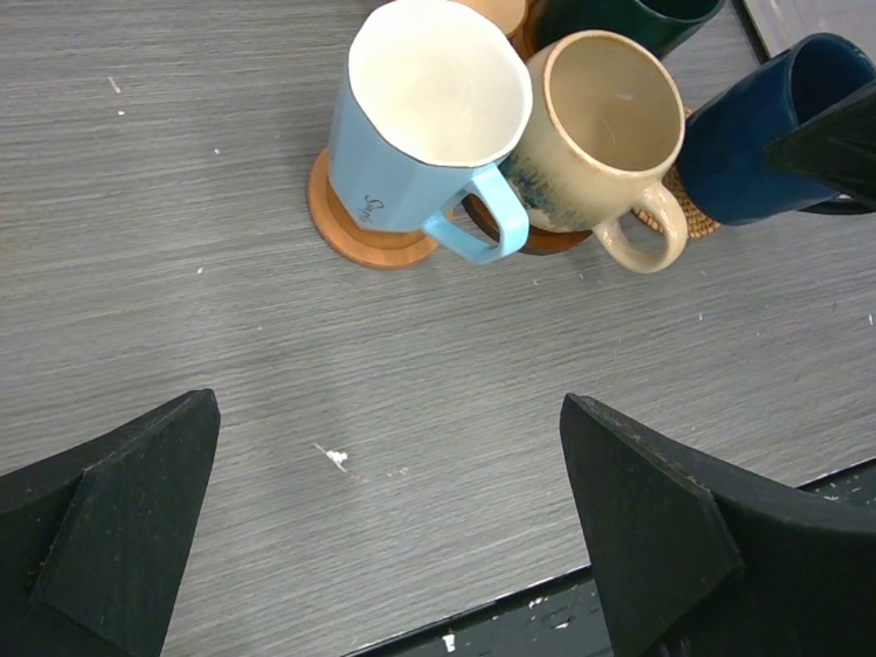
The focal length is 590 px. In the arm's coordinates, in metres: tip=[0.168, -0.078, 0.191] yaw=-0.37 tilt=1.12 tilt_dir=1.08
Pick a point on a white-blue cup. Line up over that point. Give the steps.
White-blue cup: pixel (433, 110)
Going straight down, the gripper lands at: (304, 438)
Gap right in the picture ≈ 0.036 m
Gap up in the picture ≈ 0.131 m
Picture right, in the arm's axes = (cos(yaw), sin(yaw)) = (cos(-0.37), sin(-0.37)) = (0.932, -0.362)
Picture up, in the arm's axes = (-sin(yaw), cos(yaw)) = (0.362, 0.932)
Move = gap right × picture right + gap up × picture up = 0.036 × (0.932, -0.362) + 0.131 × (0.362, 0.932) = (0.081, 0.109) m
Goal = tip + move = (0.168, -0.078) + (0.081, 0.109) = (0.249, 0.031) m
Length of the move = √(0.081² + 0.109²) = 0.136 m
Lined up already (within 0.02 m)? 0.136 ≥ 0.02, so no
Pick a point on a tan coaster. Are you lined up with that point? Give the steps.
Tan coaster: pixel (379, 249)
Going straight down, the gripper lands at: (304, 438)
Gap right in the picture ≈ 0.039 m
Gap up in the picture ≈ 0.110 m
Picture right, in the arm's axes = (cos(yaw), sin(yaw)) = (cos(-0.37), sin(-0.37)) = (0.932, -0.362)
Picture up, in the arm's axes = (-sin(yaw), cos(yaw)) = (0.362, 0.932)
Move = gap right × picture right + gap up × picture up = 0.039 × (0.932, -0.362) + 0.110 × (0.362, 0.932) = (0.076, 0.088) m
Goal = tip + move = (0.168, -0.078) + (0.076, 0.088) = (0.244, 0.010) m
Length of the move = √(0.076² + 0.088²) = 0.116 m
Lined up (within 0.02 m)? 0.116 ≥ 0.02, so no
